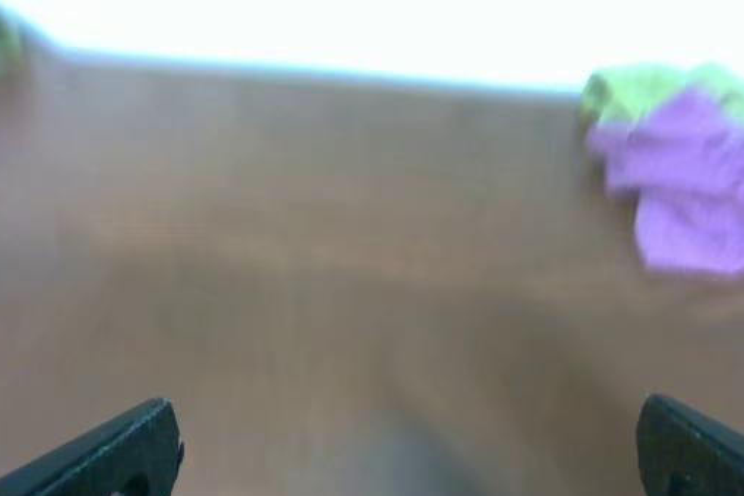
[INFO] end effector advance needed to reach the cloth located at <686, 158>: 34.2 cm.
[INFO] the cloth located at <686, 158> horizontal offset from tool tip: Right by 24.8 cm.
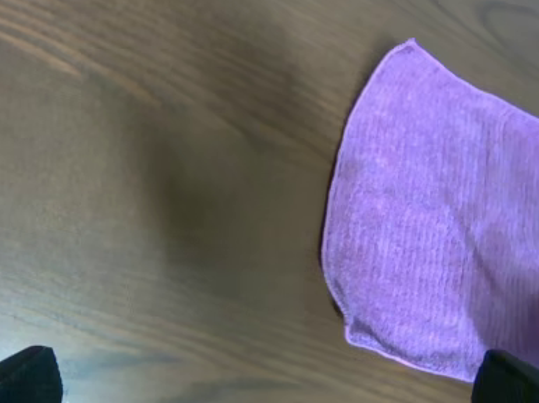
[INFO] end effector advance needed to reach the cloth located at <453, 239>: 30.7 cm.
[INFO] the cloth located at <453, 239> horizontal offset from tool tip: Right by 18.1 cm.
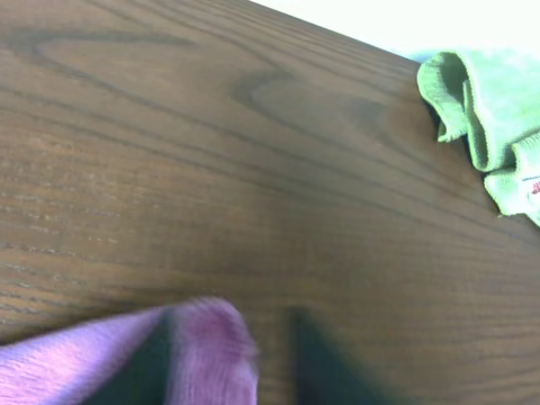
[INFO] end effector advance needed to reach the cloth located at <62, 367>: 2.9 cm.
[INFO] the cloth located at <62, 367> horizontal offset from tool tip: Left by 6.4 cm.
